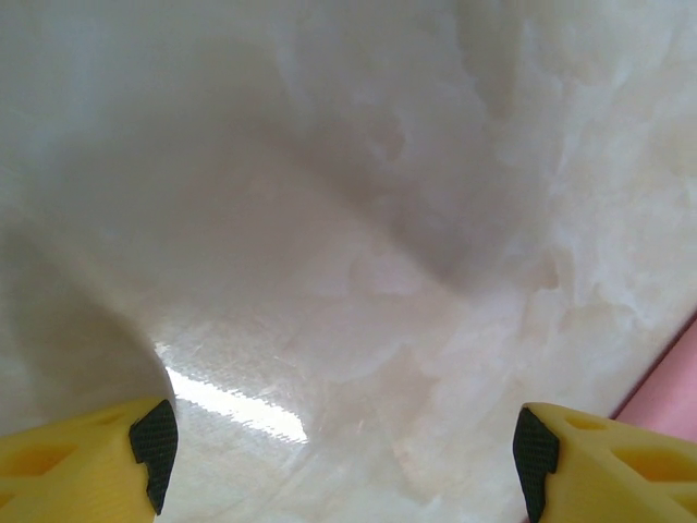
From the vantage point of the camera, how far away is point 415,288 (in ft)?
0.359

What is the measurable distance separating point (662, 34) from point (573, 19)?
31 millimetres

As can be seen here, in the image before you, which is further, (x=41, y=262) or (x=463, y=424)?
(x=463, y=424)

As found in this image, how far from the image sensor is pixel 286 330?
10.0 centimetres

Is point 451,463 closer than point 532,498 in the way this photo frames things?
No

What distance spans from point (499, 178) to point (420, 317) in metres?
0.041

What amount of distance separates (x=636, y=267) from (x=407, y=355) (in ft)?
0.279

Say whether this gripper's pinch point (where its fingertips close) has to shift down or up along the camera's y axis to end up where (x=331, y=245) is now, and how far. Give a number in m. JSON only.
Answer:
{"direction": "up", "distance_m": 0.039}

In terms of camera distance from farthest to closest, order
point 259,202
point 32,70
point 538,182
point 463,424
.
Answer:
point 463,424 > point 538,182 > point 259,202 > point 32,70

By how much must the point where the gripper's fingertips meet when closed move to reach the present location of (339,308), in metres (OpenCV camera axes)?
(-0.001, -0.024, 0.010)

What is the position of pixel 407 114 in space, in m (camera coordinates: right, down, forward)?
(0.014, -0.032, 0.092)

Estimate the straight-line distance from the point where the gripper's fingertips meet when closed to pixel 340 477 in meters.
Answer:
0.041

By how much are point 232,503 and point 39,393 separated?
5.6cm

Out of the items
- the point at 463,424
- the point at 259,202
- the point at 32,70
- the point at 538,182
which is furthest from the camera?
the point at 463,424

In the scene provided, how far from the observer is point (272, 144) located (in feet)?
0.277

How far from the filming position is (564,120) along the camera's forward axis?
108mm

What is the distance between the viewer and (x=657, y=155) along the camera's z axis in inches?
4.89

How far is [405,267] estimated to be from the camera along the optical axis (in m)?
0.106

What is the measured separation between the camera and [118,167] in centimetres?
7.6

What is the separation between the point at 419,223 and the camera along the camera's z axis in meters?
0.103

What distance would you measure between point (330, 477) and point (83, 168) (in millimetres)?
101

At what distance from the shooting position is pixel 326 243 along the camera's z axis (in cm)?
9.6

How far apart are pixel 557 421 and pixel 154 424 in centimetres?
7.9

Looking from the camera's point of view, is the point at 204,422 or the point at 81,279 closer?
the point at 81,279

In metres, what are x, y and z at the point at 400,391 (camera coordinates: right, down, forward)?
(0.017, 0.035, 0.120)

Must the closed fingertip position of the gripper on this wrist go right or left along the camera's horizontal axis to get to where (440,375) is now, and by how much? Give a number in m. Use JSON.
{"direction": "right", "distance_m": 0.028}

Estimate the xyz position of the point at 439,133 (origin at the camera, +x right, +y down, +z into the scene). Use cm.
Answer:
(2.2, -3.0, 9.7)
